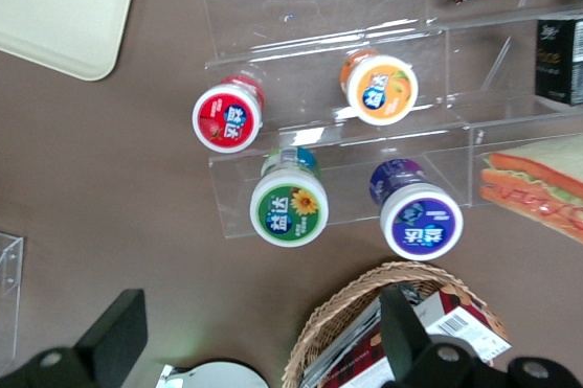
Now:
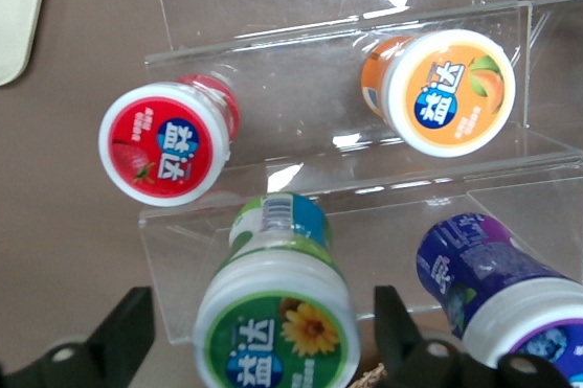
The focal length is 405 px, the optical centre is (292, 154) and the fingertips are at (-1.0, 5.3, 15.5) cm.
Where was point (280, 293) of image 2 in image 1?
[290, 185]
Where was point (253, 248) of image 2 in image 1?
[277, 168]
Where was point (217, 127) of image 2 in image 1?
[256, 108]
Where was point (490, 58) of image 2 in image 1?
[402, 71]
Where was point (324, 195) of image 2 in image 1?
[316, 147]
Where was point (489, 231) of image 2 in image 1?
[406, 166]
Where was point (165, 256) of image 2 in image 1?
[223, 184]
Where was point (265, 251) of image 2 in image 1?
[283, 169]
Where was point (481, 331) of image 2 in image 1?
[386, 208]
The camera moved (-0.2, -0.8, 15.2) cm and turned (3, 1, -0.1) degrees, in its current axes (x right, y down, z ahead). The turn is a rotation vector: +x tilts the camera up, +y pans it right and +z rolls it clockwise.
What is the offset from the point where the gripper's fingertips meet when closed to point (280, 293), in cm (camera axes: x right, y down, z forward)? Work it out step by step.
Match in image 1: (290, 185)
Lens distortion: small
With the camera's turn undone = (290, 185) rotated by (-3, -1, 0.1) degrees = (283, 206)
Disparity in y = 206 - 293 = -87 px
Pixels from centre = 206 - 154 = 52 px
Depth = (focal length * move down - pixels from centre * move ahead) / disparity = (405 * (-0.8) - 52 * 15.2) / (-87) = (-324 - 790.4) / (-87) = -1114.4 / (-87) = 12.8 cm
Right of the camera = (x - centre x) * depth / focal length = (280 - 292) * 12.8 / 405 = -0.4 cm
Down from the camera = (y - centre y) * depth / focal length = (293 - 154) * 12.8 / 405 = 4.4 cm
From the fingertips = (right, down, depth) - fingertips = (-0.4, 4.4, 12.8) - (-1.0, 5.3, 15.5) = (0.6, -0.9, -2.7) cm
Between the fingers? maybe
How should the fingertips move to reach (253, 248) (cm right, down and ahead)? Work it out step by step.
Match in image 1: (277, 168)
Lens distortion: small
With the camera's turn undone = (277, 168) rotated by (-3, -1, 0.1) degrees = (270, 189)
Disparity in y = 189 - 248 = -59 px
Pixels from centre = 189 - 154 = 35 px
Depth = (focal length * move down - pixels from centre * move ahead) / disparity = (405 * (-0.8) - 35 * 15.2) / (-59) = (-324 - 532) / (-59) = -856 / (-59) = 14.5 cm
Right of the camera = (x - centre x) * depth / focal length = (253 - 292) * 14.5 / 405 = -1.4 cm
Down from the camera = (y - centre y) * depth / focal length = (248 - 154) * 14.5 / 405 = 3.4 cm
From the fingertips = (right, down, depth) - fingertips = (-1.4, 3.4, 14.5) - (-1.0, 5.3, 15.5) = (-0.4, -1.9, -1.0) cm
Between the fingers? no
